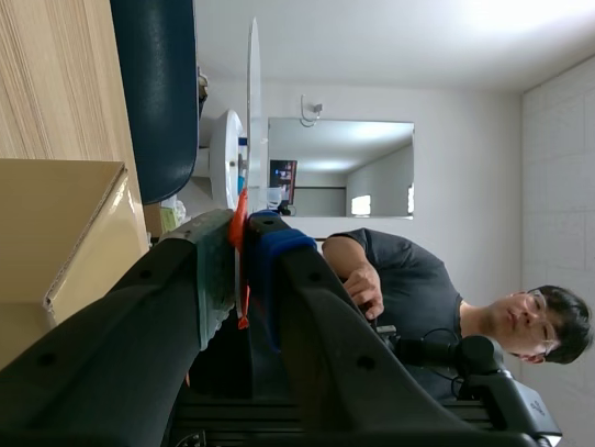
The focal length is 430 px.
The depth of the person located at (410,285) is 1.13 m.
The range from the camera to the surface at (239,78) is 2.49 m.
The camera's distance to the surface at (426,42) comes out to 2.02 m.
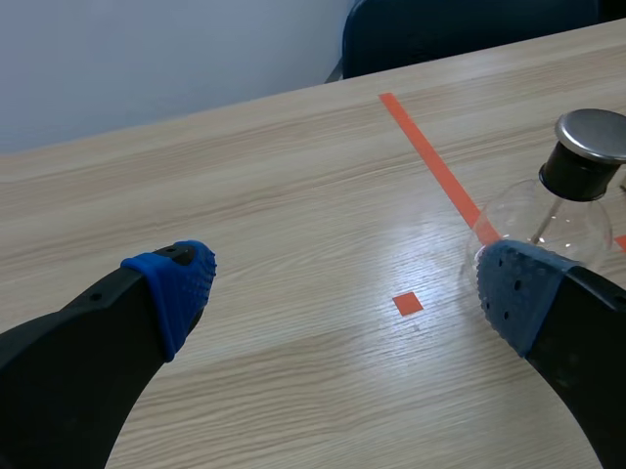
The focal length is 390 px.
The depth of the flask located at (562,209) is 0.25 m.
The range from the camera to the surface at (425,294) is 0.34 m.
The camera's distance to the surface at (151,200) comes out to 0.45 m.
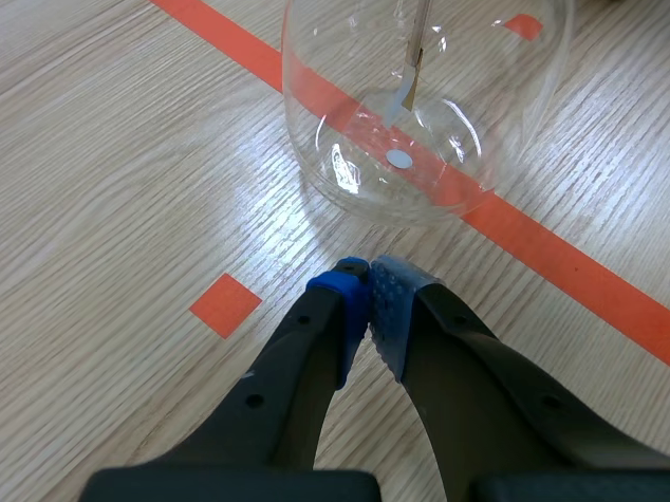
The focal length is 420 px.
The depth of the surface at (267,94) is 0.21 m.
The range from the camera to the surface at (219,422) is 0.06 m.
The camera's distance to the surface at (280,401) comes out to 0.07 m.
